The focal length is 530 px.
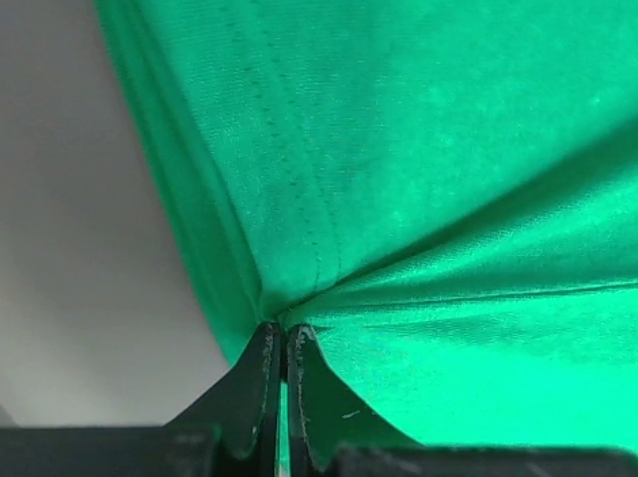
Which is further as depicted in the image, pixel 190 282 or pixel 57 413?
pixel 57 413

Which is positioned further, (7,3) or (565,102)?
(565,102)

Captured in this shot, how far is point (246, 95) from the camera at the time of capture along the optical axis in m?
0.117

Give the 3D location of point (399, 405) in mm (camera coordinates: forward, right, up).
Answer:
(179, 27, -57)

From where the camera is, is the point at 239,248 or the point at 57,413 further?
the point at 57,413

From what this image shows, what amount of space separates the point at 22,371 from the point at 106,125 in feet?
0.291

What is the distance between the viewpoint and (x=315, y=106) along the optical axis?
0.396 ft

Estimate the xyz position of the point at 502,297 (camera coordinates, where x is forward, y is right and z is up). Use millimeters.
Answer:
(151, 51, -17)

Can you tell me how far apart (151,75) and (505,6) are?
7.4 centimetres

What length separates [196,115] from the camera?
0.387 feet

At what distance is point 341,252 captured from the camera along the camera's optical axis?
140 millimetres

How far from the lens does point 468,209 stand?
0.457 ft

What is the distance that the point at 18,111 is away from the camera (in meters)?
0.112

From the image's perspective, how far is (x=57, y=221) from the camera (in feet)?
0.418

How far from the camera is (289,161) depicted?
12.7 cm

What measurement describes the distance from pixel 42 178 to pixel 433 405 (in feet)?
0.458

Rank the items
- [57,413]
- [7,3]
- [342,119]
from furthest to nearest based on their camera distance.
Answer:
[57,413] > [342,119] > [7,3]

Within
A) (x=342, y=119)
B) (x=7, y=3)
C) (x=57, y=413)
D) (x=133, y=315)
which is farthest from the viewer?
(x=57, y=413)

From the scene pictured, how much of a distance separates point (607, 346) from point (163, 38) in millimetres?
156

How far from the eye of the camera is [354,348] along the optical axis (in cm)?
16.1

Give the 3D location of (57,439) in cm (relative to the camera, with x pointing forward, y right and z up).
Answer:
(3.2, -1.7, -1.3)

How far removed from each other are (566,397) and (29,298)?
0.175 metres

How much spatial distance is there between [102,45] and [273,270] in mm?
67
